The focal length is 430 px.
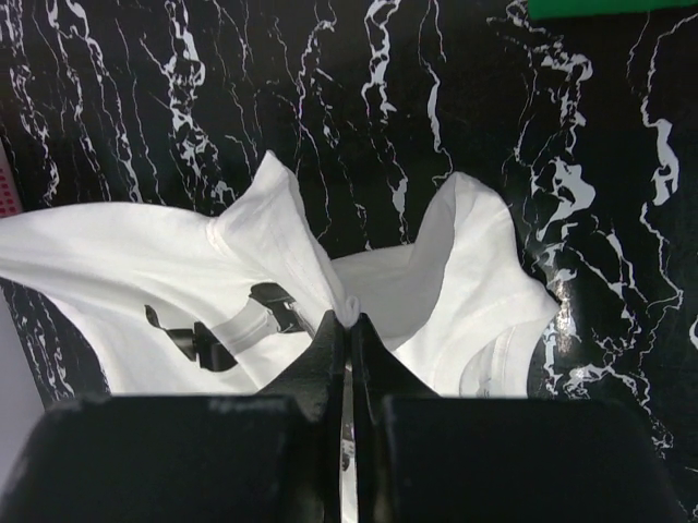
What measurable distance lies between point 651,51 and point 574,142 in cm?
6.3

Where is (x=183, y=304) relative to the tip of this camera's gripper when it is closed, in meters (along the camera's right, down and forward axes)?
(-0.124, 0.009, 0.166)

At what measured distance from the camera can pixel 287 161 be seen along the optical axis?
1.272 ft

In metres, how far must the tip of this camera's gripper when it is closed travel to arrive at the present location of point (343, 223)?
0.237

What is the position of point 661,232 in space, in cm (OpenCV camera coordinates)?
(20.0, -2.2, 27.5)

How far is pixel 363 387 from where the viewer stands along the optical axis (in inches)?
3.32

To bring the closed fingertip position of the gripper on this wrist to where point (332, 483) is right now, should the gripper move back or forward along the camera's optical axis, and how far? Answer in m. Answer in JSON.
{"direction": "back", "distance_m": 0.090}

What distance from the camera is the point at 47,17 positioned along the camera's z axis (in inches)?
18.87

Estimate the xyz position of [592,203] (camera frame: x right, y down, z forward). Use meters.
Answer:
(0.163, -0.043, 0.288)

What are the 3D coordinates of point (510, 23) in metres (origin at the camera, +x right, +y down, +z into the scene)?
(0.105, -0.162, 0.281)

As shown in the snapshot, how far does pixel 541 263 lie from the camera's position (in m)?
0.313

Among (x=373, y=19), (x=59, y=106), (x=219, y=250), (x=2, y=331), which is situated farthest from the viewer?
(x=2, y=331)

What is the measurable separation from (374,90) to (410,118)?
1.46 inches

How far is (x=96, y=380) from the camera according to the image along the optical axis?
641 mm

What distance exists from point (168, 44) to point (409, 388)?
0.450 meters

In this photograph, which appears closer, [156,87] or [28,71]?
[156,87]

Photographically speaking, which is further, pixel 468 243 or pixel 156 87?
pixel 156 87

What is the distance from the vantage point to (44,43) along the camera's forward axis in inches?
19.42

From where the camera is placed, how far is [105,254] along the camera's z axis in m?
0.315

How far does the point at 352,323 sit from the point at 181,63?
38.9cm

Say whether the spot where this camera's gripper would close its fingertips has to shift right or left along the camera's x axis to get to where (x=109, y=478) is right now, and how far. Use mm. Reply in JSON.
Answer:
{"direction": "left", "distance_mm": 16}

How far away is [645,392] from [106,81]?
587 millimetres

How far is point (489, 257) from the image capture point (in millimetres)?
320

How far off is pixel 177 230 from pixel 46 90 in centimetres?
39.4

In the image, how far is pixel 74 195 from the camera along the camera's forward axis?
0.543 m

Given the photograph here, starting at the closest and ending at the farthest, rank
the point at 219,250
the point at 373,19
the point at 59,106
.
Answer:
1. the point at 219,250
2. the point at 373,19
3. the point at 59,106

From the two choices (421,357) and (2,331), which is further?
(2,331)
